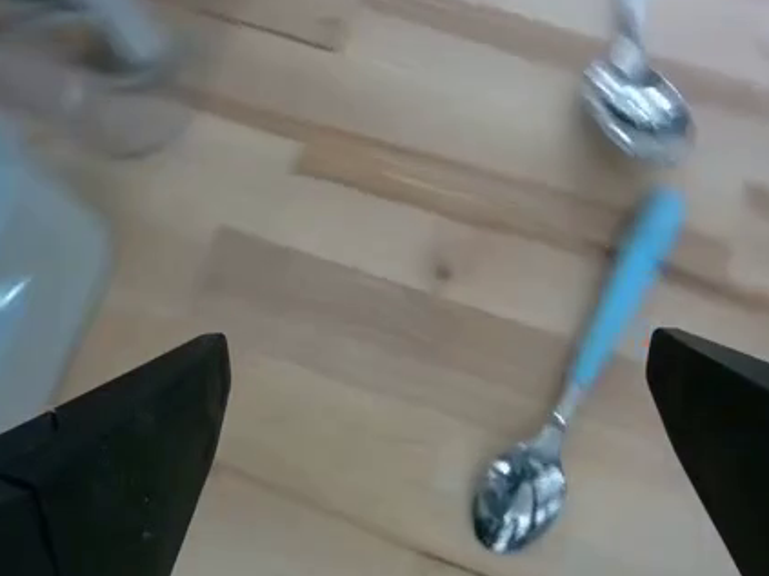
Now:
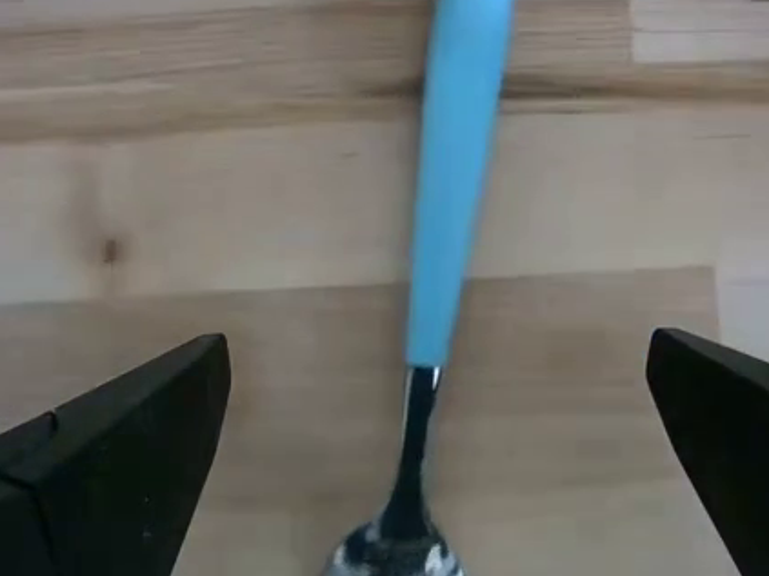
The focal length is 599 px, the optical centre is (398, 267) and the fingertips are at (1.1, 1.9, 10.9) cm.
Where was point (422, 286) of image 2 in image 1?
[588, 346]
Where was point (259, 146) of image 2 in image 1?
[527, 250]
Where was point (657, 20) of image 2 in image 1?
[743, 261]
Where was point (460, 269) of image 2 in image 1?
[612, 347]
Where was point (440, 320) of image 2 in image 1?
[593, 365]
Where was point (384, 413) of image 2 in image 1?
[546, 398]
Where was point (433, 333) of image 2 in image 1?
[588, 370]
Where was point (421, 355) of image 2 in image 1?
[581, 379]
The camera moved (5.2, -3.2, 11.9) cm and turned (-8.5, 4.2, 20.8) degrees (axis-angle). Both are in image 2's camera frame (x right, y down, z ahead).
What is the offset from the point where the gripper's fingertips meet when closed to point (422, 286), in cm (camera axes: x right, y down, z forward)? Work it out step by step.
In image 1: (588, 346)
Lens distortion: small
Corrected for the turn = (588, 346) rotated by (8.5, -4.2, -20.8) degrees = (541, 195)
Parallax in x = 541 - 422 = 119 px
Pixels from centre = 541 - 398 = 143 px
Depth = (focal length · move right - pixels from centre · move ahead) / parallax = (599 · 5.2 - 143 · 11.9) / 119 = (3114.8 - 1701.7) / 119 = 1413.1 / 119 = 11.9 cm
Right of the camera = (x - centre x) · depth / focal length = (422 - 398) · 11.9 / 599 = 0.5 cm
Down from the camera = (y - centre y) · depth / focal length = (286 - 267) · 11.9 / 599 = 0.4 cm
From the fingertips = (right, down, depth) - fingertips = (0.5, 0.4, 11.9) - (1.1, 1.9, 10.9) = (-0.6, -1.5, 1.0) cm
Between the fingers? maybe
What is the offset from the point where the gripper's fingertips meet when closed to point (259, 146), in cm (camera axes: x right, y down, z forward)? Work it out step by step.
In image 1: (527, 250)
Lens distortion: small
Corrected for the turn = (527, 250) rotated by (8.5, -4.2, -20.8) degrees = (454, 125)
Parallax in x = 454 - 259 = 195 px
Pixels from centre = 454 - 398 = 56 px
Depth = (focal length · move right - pixels from centre · move ahead) / parallax = (599 · 5.2 - 56 · 11.9) / 195 = (3114.8 - 666.4) / 195 = 2448.4 / 195 = 12.6 cm
Right of the camera = (x - centre x) · depth / focal length = (259 - 398) · 12.6 / 599 = -2.9 cm
Down from the camera = (y - centre y) · depth / focal length = (146 - 267) · 12.6 / 599 = -2.5 cm
From the fingertips = (right, down, depth) - fingertips = (-2.9, -2.5, 12.6) - (1.1, 1.9, 10.9) = (-4.0, -4.4, 1.7) cm
Between the fingers? no
